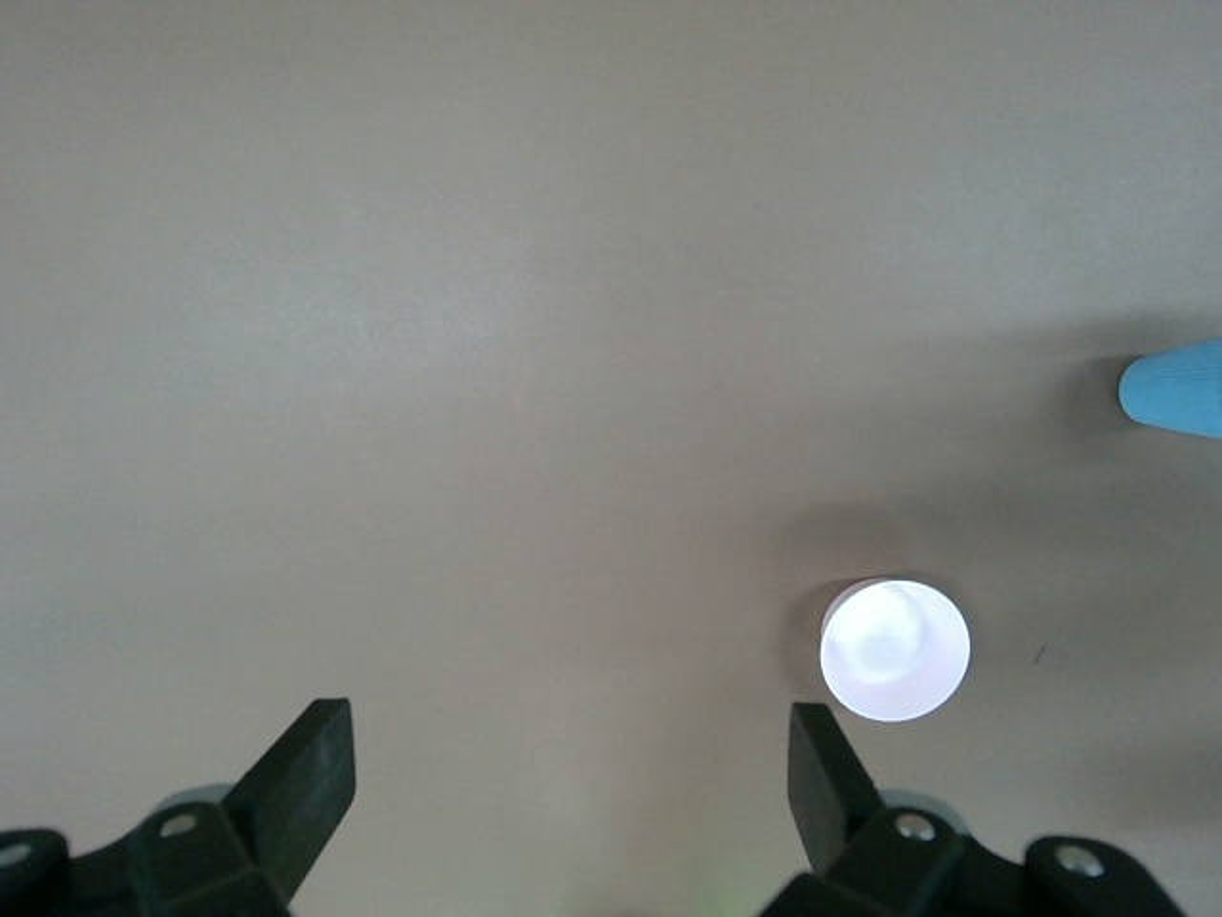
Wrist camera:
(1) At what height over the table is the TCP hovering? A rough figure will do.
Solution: around 0.46 metres
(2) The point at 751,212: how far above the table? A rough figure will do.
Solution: around 0.00 metres
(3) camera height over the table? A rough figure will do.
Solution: around 0.61 metres
